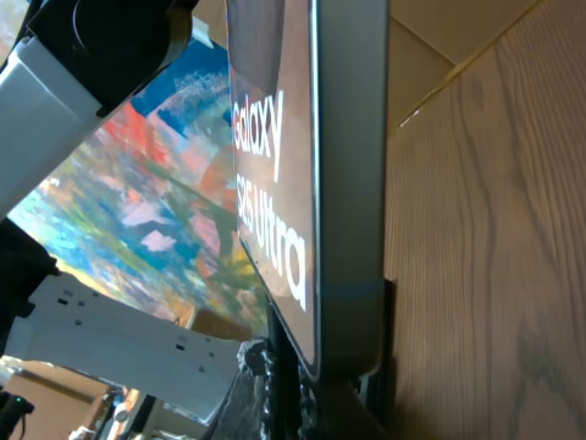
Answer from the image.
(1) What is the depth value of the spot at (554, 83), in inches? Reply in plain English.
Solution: The z-distance from the camera to the spot at (554, 83) is 17.9 inches.
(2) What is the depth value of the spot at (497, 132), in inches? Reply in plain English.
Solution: The z-distance from the camera to the spot at (497, 132) is 19.7 inches.
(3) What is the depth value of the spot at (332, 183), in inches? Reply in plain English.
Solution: The z-distance from the camera to the spot at (332, 183) is 1.6 inches.
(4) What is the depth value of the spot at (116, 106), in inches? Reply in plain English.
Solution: The z-distance from the camera to the spot at (116, 106) is 8.6 inches.
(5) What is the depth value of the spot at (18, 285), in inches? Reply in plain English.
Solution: The z-distance from the camera to the spot at (18, 285) is 12.2 inches.
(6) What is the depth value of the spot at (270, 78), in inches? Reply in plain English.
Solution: The z-distance from the camera to the spot at (270, 78) is 2.3 inches.
